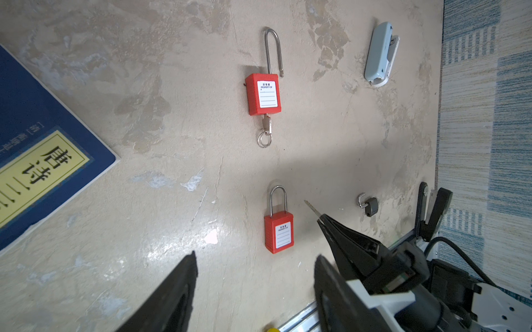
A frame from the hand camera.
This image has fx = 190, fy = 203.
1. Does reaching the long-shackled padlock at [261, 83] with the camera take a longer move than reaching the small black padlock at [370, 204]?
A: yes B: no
B
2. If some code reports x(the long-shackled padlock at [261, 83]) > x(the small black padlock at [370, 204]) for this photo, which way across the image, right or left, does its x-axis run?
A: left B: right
A
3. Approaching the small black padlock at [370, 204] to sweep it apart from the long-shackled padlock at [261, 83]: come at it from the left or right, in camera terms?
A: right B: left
B
